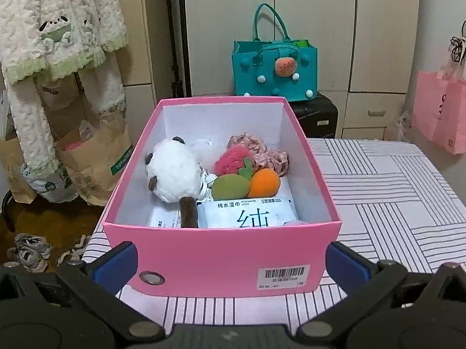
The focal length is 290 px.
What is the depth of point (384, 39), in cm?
105.0
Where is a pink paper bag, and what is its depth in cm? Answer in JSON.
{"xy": [442, 102], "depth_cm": 87.4}
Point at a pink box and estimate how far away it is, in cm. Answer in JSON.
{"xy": [198, 262], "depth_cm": 24.8}
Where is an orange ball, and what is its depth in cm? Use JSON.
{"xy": [265, 182], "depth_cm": 40.0}
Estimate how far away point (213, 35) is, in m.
1.019
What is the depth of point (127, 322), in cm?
6.2
